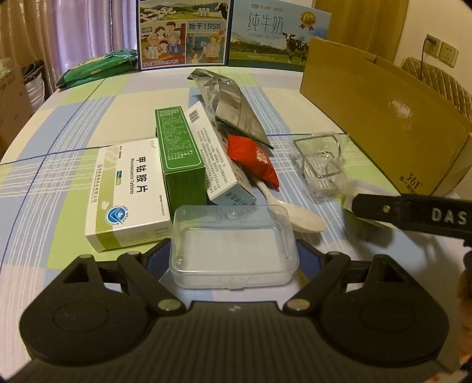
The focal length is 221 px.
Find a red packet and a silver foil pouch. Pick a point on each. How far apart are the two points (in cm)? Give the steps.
Red packet: pixel (254, 159), depth ~ 20.1 cm
Silver foil pouch: pixel (233, 105), depth ~ 24.0 cm
Difference across the image ~ 7.0 cm
Depth difference = 24.0 - 20.1 = 3.9 cm
Total distance = sqrt(difference across the image**2 + depth difference**2) = sqrt(7.0**2 + 3.9**2) = 8.0 cm
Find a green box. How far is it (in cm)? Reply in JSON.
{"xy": [179, 153], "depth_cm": 16.4}
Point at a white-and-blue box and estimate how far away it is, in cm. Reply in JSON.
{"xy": [218, 159], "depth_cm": 18.2}
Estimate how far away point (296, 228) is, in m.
0.173
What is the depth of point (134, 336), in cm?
4.3
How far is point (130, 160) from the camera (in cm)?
20.1
